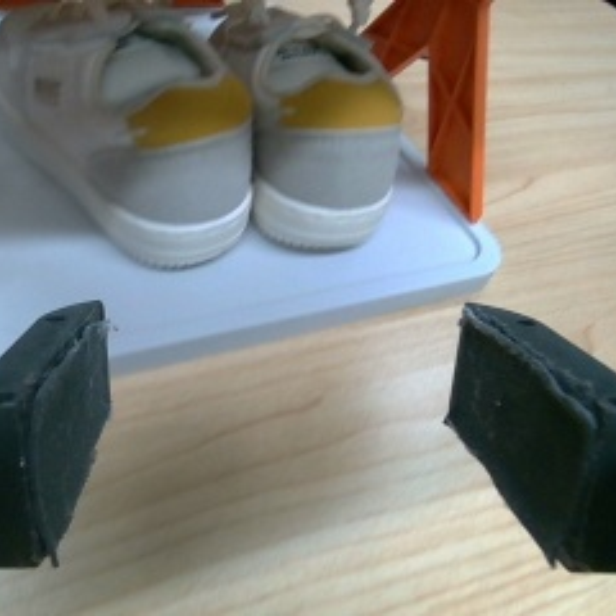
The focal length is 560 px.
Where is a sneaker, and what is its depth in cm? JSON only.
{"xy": [121, 96], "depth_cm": 18.4}
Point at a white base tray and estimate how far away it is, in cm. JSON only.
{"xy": [21, 257], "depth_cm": 21.2}
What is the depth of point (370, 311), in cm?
22.6
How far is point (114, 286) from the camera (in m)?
0.21
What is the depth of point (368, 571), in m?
0.17
